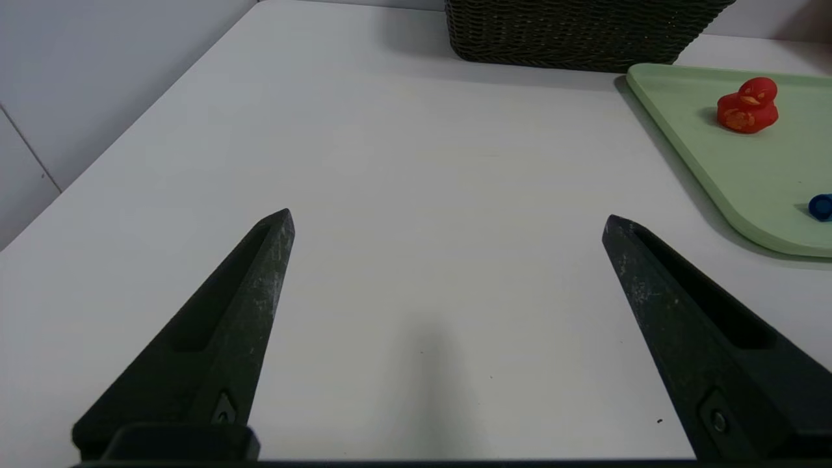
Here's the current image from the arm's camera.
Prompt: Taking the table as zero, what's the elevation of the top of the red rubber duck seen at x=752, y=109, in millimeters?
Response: 42

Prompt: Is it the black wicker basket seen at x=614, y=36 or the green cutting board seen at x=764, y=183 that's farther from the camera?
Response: black wicker basket

